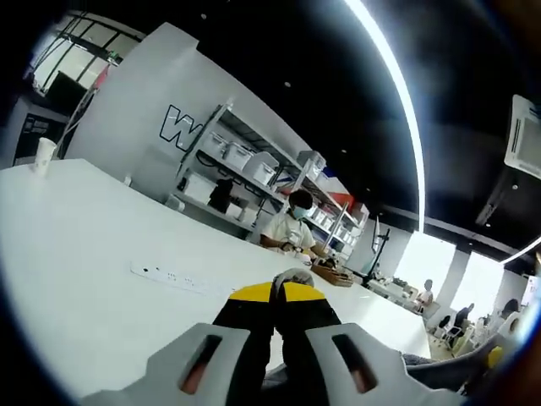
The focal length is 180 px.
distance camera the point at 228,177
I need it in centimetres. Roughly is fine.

266 cm

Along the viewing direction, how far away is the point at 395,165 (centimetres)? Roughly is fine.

264 cm

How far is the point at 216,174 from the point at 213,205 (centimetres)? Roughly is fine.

51 cm

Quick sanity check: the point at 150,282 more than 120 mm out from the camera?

yes

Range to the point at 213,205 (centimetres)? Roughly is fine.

234 cm

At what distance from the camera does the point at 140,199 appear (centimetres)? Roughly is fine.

60 cm

